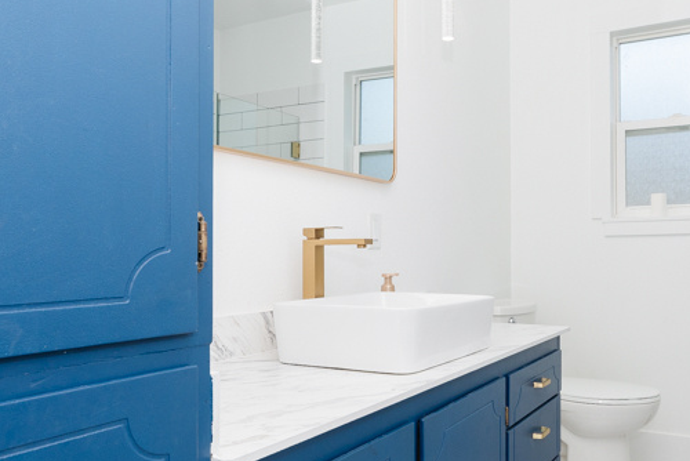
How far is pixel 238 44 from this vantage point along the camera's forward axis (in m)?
1.72

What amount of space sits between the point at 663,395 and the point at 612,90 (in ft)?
4.75

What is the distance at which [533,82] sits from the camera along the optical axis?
10.9ft

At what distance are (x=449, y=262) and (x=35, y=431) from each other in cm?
217

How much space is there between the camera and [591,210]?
10.3 feet

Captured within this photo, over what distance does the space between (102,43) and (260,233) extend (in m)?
1.06

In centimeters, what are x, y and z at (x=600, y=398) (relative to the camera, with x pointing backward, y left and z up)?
(-248, -97, -63)

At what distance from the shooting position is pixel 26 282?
27.3 inches

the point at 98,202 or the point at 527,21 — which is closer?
the point at 98,202

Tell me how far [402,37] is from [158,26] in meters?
1.71

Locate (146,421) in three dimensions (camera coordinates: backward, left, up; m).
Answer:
(-0.81, 0.22, -0.22)

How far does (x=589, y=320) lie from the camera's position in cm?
315

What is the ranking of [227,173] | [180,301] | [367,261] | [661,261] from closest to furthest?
[180,301], [227,173], [367,261], [661,261]

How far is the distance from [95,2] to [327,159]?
130 centimetres

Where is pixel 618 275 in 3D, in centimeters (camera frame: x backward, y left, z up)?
(-307, -128, -21)

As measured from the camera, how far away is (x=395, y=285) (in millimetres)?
2359

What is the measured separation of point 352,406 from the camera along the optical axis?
1136mm

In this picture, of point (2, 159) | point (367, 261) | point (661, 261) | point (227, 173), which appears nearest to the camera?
point (2, 159)

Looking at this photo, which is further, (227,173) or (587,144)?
(587,144)

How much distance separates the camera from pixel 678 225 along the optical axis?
2929mm

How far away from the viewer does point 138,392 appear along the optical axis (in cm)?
81

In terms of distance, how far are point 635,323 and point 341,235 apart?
5.51 feet
